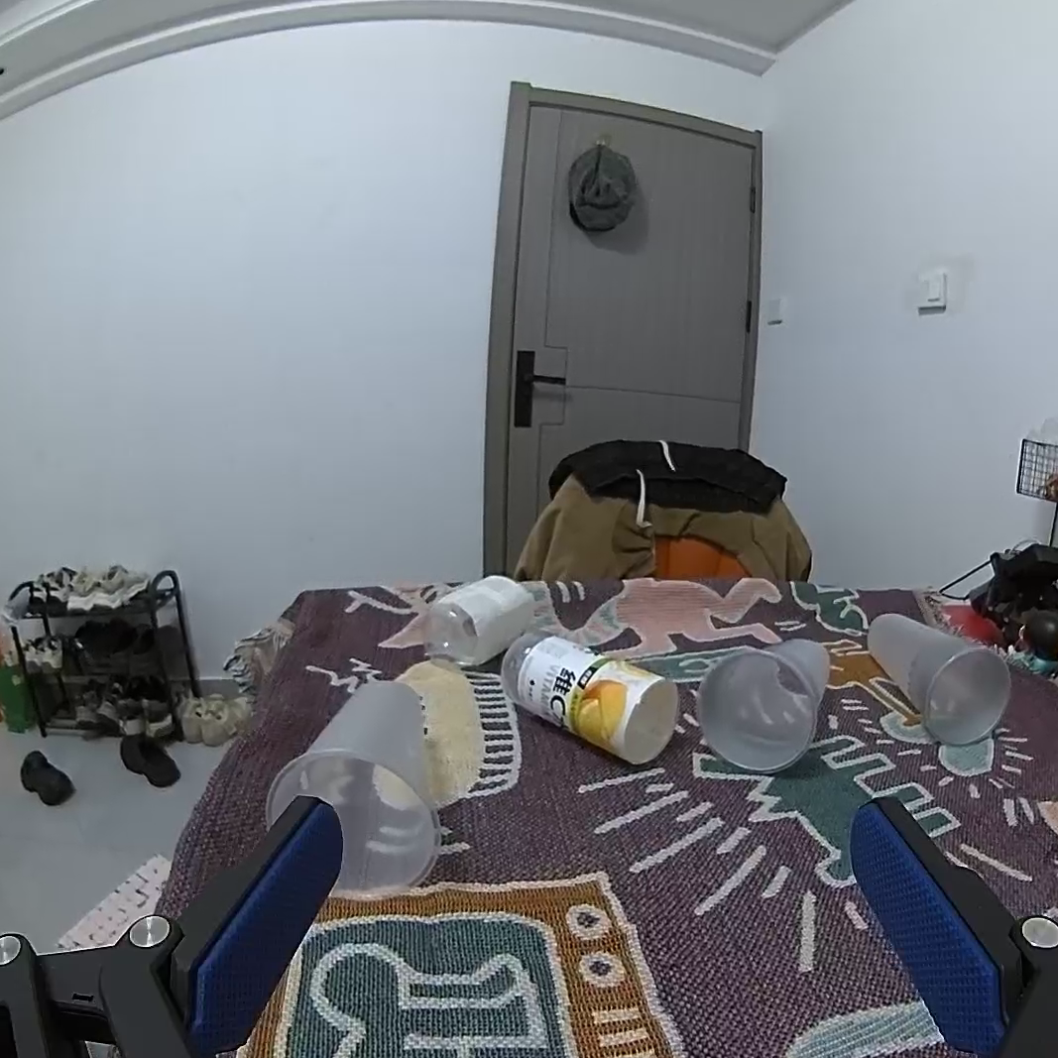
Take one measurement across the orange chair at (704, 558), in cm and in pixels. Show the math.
Actual size ≈ 17.6 cm
Edges: (654, 558), (736, 558)
Apparent size = 736 − 654 = 82 px
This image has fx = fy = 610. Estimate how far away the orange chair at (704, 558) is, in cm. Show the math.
Distance from the camera = focal length × actual size ÷ apparent size = 610 × 17.6 ÷ 82 = 130.9 cm
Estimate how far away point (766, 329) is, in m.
1.815
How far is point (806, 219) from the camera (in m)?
1.495
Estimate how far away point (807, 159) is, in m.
1.415
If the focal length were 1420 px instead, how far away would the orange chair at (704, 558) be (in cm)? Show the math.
Distance from the camera = focal length × actual size ÷ apparent size = 1420 × 17.6 ÷ 82 = 304.8 cm
